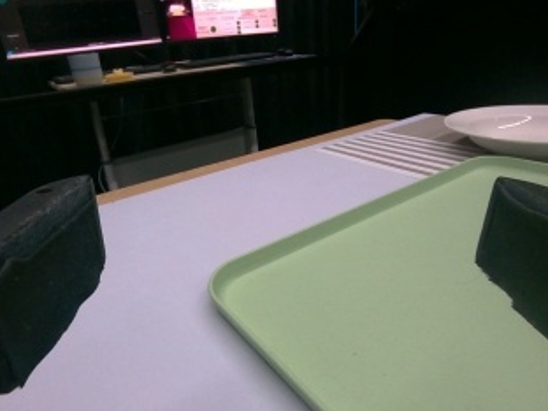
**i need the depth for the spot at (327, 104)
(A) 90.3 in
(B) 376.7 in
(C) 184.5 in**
(A) 90.3 in

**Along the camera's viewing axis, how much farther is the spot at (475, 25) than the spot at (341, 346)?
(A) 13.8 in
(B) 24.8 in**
(B) 24.8 in

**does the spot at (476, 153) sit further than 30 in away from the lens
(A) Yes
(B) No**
(B) No

